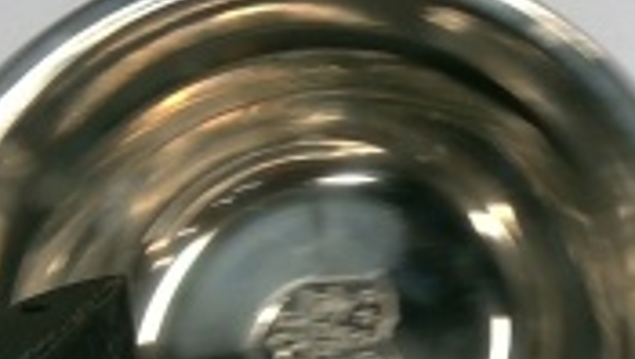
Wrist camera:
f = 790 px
**What's the length of the vector from the spot at pixel <625, 255> to the spot at pixel <56, 48>?
[A] 3.1cm [B] 10.9cm [C] 4.7cm [D] 7.2cm**
[B] 10.9cm

**What's the straight distance from the spot at pixel <295, 339> over to the spot at pixel <542, 302>?
[A] 2.6cm [B] 11.5cm [C] 1.2cm [D] 5.5cm**
[D] 5.5cm

**How much further from the lens than the spot at pixel <625, 255> is the spot at pixel <295, 339>?
[A] 1.8cm [B] 3.7cm**
[B] 3.7cm

**Depth of the spot at pixel <582, 190> from the viewer?
[A] 7.8cm [B] 14.8cm [C] 54.1cm [D] 28.3cm**
[B] 14.8cm

**What is the distance between the camera and the spot at pixel <517, 281>?
[A] 7.9cm [B] 16.9cm**
[B] 16.9cm

**How much distance separates the camera from the spot at pixel <56, 48>?
[A] 71.7cm [B] 15.0cm [C] 32.9cm**
[B] 15.0cm

**How far off is the spot at pixel <197, 230> from whoever took this picture?
[A] 27.7cm [B] 18.0cm**
[B] 18.0cm

**the camera and the spot at pixel <542, 302> less than 10cm apart?
[A] Yes [B] No**
[B] No

